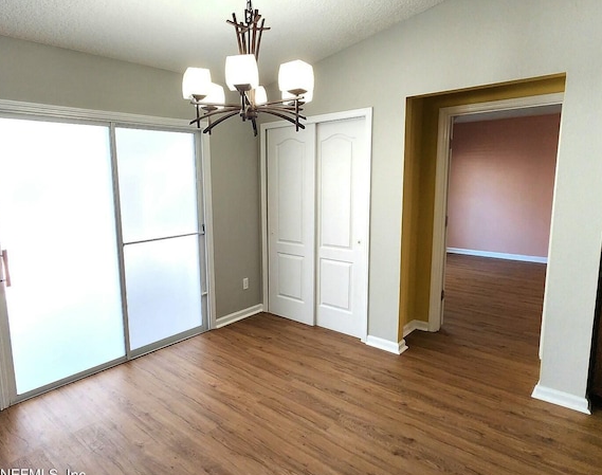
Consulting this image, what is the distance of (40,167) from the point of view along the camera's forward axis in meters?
2.62

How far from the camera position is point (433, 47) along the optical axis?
2.86m

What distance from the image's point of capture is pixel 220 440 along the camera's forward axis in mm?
2255

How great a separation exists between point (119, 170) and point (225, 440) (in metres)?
2.23

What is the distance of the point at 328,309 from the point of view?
394 centimetres

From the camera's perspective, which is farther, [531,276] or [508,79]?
[531,276]

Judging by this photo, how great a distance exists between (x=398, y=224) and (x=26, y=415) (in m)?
3.11

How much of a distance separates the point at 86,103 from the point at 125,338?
77.6 inches

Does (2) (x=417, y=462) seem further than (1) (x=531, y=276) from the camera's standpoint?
No

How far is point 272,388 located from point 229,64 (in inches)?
89.2

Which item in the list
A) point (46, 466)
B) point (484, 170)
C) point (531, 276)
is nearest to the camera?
point (46, 466)

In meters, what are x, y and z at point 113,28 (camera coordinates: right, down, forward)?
(-1.30, -1.45, 2.49)

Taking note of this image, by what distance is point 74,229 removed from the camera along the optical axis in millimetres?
2828

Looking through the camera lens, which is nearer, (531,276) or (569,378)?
(569,378)

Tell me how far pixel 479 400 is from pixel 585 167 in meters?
1.69

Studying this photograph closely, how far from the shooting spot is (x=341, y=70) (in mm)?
3406

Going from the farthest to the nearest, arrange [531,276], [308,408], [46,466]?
[531,276] > [308,408] > [46,466]

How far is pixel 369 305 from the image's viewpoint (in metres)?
3.52

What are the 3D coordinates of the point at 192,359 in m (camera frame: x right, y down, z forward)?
(-0.98, 1.09, 3.29)

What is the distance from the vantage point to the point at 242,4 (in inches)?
97.3

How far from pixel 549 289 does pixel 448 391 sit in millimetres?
1015

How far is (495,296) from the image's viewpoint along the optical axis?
4.94m

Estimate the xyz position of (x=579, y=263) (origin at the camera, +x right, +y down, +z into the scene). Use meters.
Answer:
(1.80, 0.17, 2.46)
